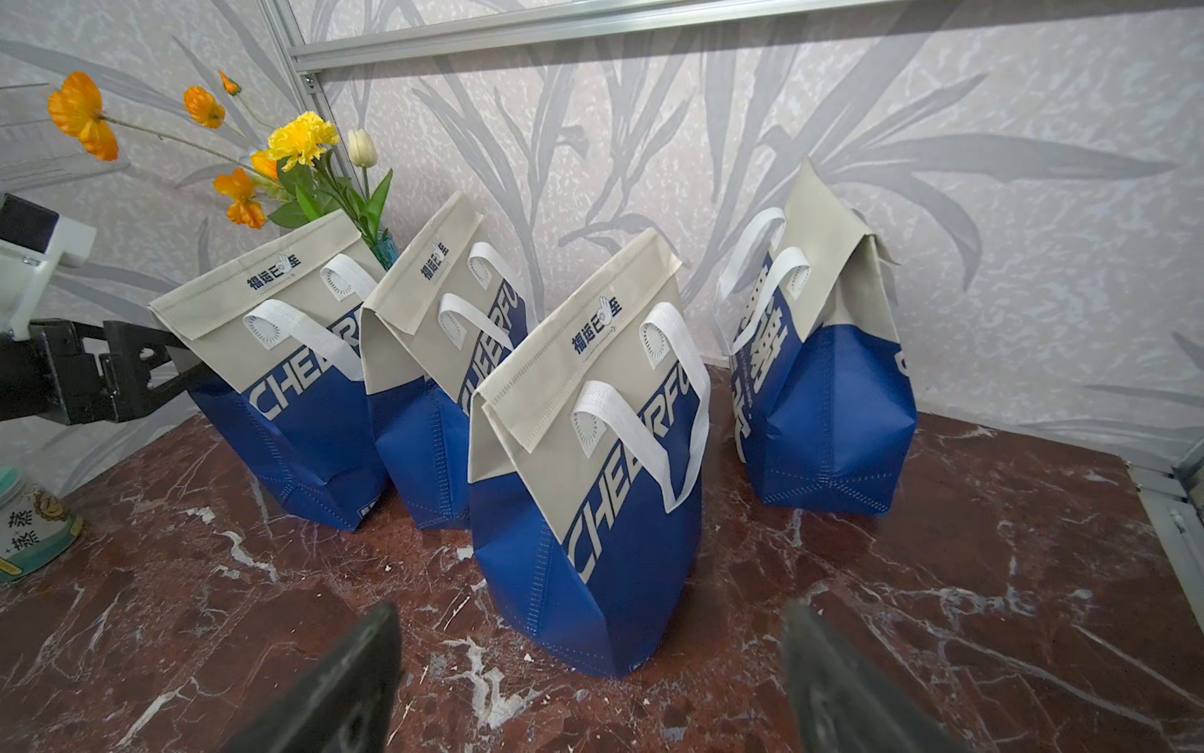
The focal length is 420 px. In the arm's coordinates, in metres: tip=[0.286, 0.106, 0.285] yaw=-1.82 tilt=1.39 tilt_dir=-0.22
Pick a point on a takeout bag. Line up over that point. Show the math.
Takeout bag: pixel (587, 440)
Going straight down, the gripper lands: below the picture
Error right in the picture ≈ -0.012 m
Error up in the picture ≈ 0.131 m
Picture right, in the arm's axes = (cos(yaw), sin(yaw)) = (cos(-1.82), sin(-1.82)) = (-0.247, -0.969)
Picture up, in the arm's axes = (-sin(yaw), cos(yaw)) = (0.969, -0.247)
Move = error right × picture right + error up × picture up = -0.012 × (-0.247, -0.969) + 0.131 × (0.969, -0.247) = (0.130, -0.021) m
New position = tip + move = (0.286, 0.106) + (0.130, -0.021) = (0.416, 0.085) m
Length of the move = √(0.130² + (-0.021)²) = 0.132 m
Lined up before the move (within 0.02 m)? 0.132 ≥ 0.02, so no
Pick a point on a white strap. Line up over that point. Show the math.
White strap: pixel (273, 320)
Going straight down, the gripper lands: below the picture
Error right in the picture ≈ -0.284 m
Error up in the picture ≈ 0.271 m
Picture right, in the arm's axes = (cos(yaw), sin(yaw)) = (cos(-1.82), sin(-1.82)) = (-0.247, -0.969)
Picture up, in the arm's axes = (-sin(yaw), cos(yaw)) = (0.969, -0.247)
Move = error right × picture right + error up × picture up = -0.284 × (-0.247, -0.969) + 0.271 × (0.969, -0.247) = (0.333, 0.208) m
New position = tip + move = (0.286, 0.106) + (0.333, 0.208) = (0.619, 0.314) m
Length of the move = √(0.333² + 0.208²) = 0.393 m
Lined up before the move (within 0.02 m)? 0.393 ≥ 0.02, so no
